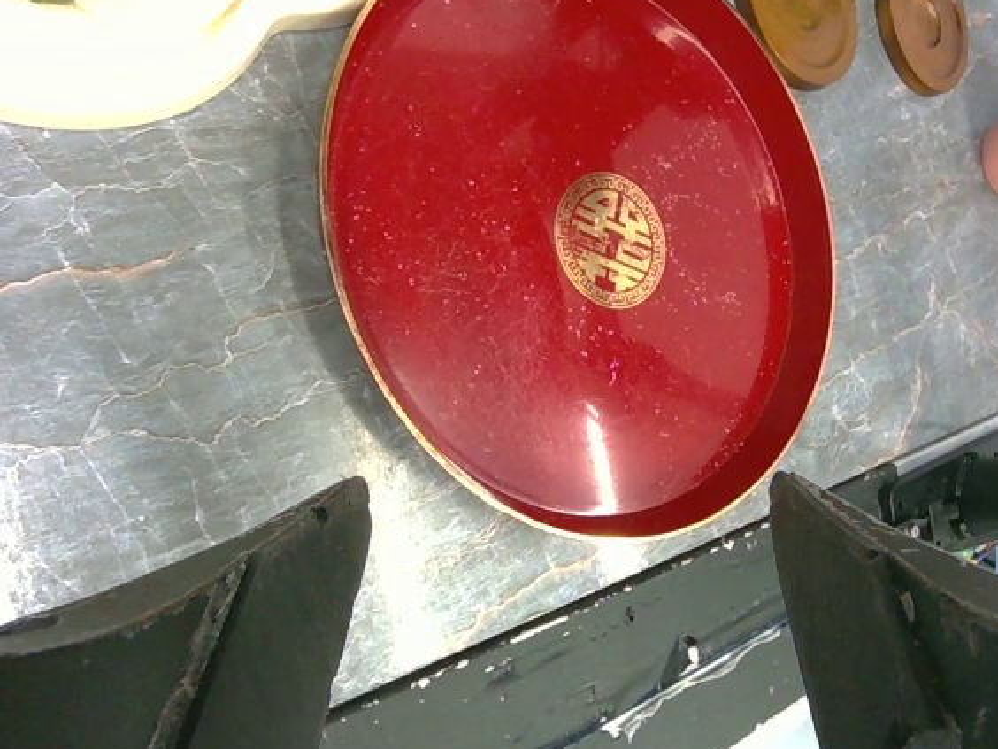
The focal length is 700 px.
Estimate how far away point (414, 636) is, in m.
0.298
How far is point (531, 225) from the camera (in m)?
0.331
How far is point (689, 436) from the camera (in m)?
0.383
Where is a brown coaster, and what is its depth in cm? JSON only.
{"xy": [922, 20], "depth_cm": 52.4}
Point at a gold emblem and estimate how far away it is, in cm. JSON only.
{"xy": [607, 223], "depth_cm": 35.5}
